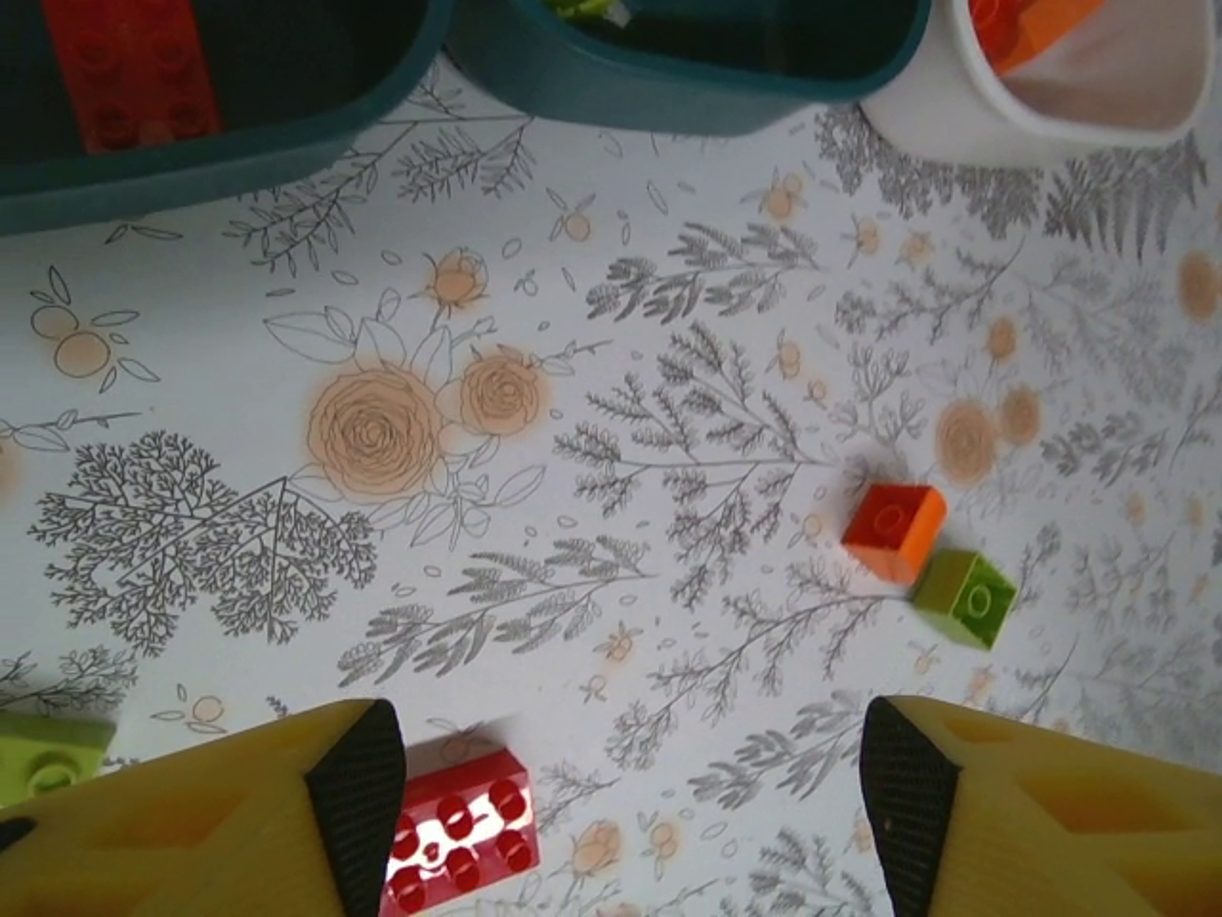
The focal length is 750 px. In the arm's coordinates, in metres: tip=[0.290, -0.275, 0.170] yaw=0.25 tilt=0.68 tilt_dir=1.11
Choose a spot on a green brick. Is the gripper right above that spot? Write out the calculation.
Green brick: pixel (965, 598)
Going straight down, the gripper lands at: (399, 593)
Gap right in the image: about 0.227 m
Gap up in the image: about -0.018 m
Image right, in the arm's axes = (cos(yaw), sin(yaw)) = (cos(0.25), sin(0.25)) = (0.969, 0.247)
Image up, in the arm's axes = (-sin(yaw), cos(yaw)) = (-0.247, 0.969)
Move = gap right * image right + gap up * image up = 0.227 * (0.969, 0.247) + (-0.018) * (-0.247, 0.969) = (0.224, 0.039) m
Target = tip + move = (0.290, -0.275) + (0.224, 0.039) = (0.514, -0.236) m
Distance to move = sqrt(0.224^2 + 0.039^2) = 0.227 m
Lined up (within 0.02 m)? 0.227 >= 0.02, so no
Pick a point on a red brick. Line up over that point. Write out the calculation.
Red brick: pixel (461, 835)
Going straight down, the gripper lands at: (399, 593)
Gap right in the image: about 0.013 m
Gap up in the image: about -0.070 m
Image right, in the arm's axes = (cos(yaw), sin(yaw)) = (cos(0.25), sin(0.25)) = (0.969, 0.247)
Image up, in the arm's axes = (-sin(yaw), cos(yaw)) = (-0.247, 0.969)
Move = gap right * image right + gap up * image up = 0.013 * (0.969, 0.247) + (-0.070) * (-0.247, 0.969) = (0.030, -0.065) m
Target = tip + move = (0.290, -0.275) + (0.030, -0.065) = (0.320, -0.340) m
Distance to move = sqrt(0.030^2 + (-0.065)^2) = 0.072 m
Lined up to begin with (within 0.02 m)? 0.072 >= 0.02, so no
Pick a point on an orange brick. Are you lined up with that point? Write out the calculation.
Orange brick: pixel (892, 528)
Going straight down, the gripper lands at: (399, 593)
Gap right in the image: about 0.184 m
Gap up in the image: about 0.014 m
Image right, in the arm's axes = (cos(yaw), sin(yaw)) = (cos(0.25), sin(0.25)) = (0.969, 0.247)
Image up, in the arm's axes = (-sin(yaw), cos(yaw)) = (-0.247, 0.969)
Move = gap right * image right + gap up * image up = 0.184 * (0.969, 0.247) + 0.014 * (-0.247, 0.969) = (0.175, 0.059) m
Target = tip + move = (0.290, -0.275) + (0.175, 0.059) = (0.465, -0.216) m
Distance to move = sqrt(0.175^2 + 0.059^2) = 0.185 m
Lined up (within 0.02 m)? 0.185 >= 0.02, so no
